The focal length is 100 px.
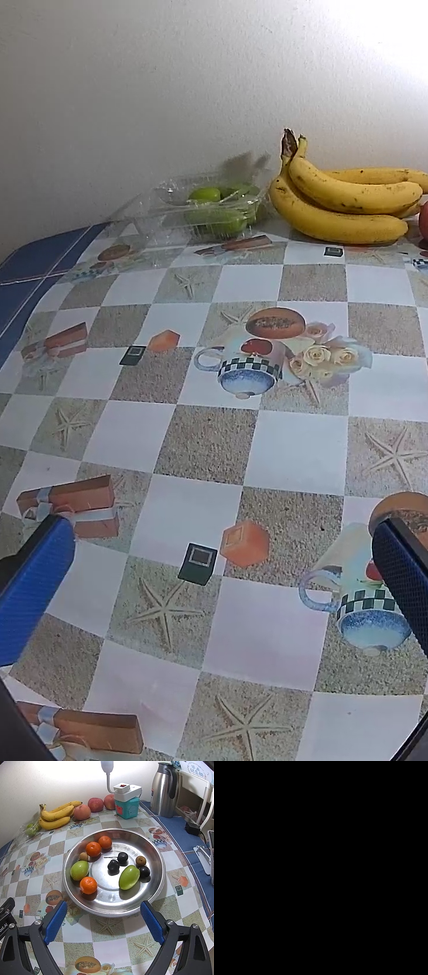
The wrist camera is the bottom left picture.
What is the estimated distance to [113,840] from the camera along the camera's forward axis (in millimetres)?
283

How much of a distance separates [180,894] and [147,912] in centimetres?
16.4

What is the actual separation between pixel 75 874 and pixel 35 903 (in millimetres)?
143

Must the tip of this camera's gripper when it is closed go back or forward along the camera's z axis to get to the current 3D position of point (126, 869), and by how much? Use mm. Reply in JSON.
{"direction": "forward", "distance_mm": 70}

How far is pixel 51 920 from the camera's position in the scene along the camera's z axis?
0.223 feet

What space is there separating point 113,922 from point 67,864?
0.542 ft

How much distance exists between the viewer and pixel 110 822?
0.345 metres

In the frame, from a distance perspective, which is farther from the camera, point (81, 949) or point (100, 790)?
point (100, 790)

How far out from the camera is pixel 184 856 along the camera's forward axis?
241 millimetres

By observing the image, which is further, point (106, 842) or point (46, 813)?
point (46, 813)

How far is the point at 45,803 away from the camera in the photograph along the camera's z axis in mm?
375

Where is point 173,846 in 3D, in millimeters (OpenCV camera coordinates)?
(209, -70, 262)

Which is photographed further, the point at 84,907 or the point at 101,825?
the point at 101,825

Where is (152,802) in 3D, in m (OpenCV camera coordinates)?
(0.210, -0.302, 0.357)

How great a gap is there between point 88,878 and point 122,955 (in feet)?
0.564

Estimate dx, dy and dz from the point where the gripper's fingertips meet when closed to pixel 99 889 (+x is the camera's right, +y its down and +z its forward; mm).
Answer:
(-13, 3, 90)

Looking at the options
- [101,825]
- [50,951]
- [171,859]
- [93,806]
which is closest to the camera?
[50,951]

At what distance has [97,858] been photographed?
0.263 metres

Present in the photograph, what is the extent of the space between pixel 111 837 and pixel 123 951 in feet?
0.926

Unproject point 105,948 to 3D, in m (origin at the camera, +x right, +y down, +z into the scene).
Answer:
(-0.001, 0.152, 0.147)

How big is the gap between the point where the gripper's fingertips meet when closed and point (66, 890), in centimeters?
9.6

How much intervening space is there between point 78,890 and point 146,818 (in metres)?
0.363

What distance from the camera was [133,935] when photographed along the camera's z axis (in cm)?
15.6

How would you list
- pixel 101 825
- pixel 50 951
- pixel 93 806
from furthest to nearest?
pixel 93 806 > pixel 101 825 > pixel 50 951

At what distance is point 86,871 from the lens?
220mm

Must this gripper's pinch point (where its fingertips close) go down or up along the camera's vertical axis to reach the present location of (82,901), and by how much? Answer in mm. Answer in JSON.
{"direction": "down", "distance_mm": 21}

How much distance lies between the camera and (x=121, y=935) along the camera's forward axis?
16.0 cm
